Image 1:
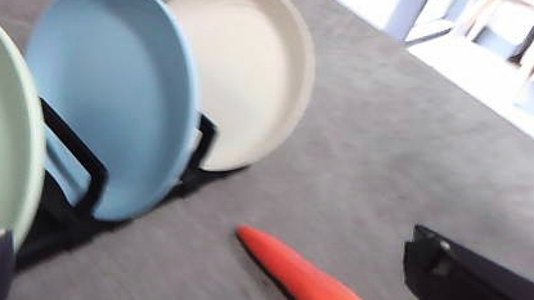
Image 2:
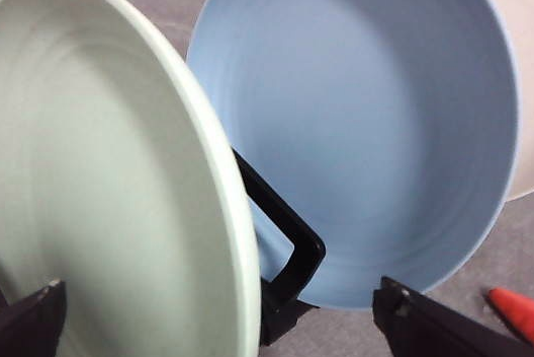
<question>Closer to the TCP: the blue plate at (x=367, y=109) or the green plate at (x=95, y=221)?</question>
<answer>the green plate</answer>
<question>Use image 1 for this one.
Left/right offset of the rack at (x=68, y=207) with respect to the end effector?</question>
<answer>12.4cm left</answer>
